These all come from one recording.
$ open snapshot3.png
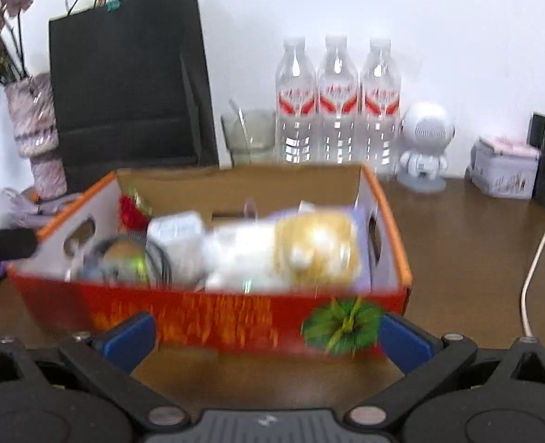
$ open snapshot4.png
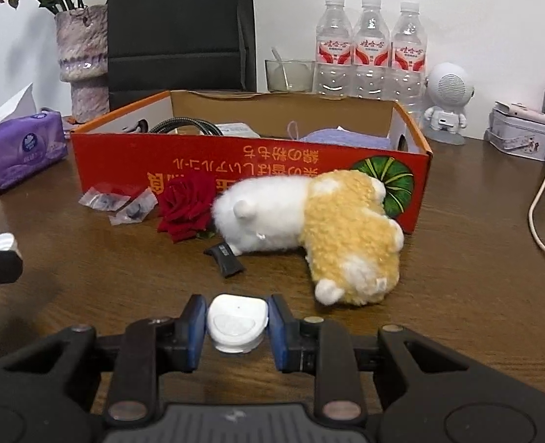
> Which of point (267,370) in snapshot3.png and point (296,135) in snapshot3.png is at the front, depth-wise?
point (267,370) in snapshot3.png
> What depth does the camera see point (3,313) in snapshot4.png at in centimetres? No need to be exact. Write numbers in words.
nineteen centimetres
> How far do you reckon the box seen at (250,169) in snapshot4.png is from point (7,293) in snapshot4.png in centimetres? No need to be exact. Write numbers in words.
twenty-one centimetres
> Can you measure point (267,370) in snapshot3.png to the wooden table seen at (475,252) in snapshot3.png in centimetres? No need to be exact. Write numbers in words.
twenty-seven centimetres
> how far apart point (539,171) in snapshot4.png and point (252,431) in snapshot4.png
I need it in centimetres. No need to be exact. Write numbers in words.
sixty centimetres
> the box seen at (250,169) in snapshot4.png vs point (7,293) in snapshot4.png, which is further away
the box seen at (250,169) in snapshot4.png
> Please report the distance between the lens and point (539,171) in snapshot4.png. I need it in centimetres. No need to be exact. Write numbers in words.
forty-six centimetres
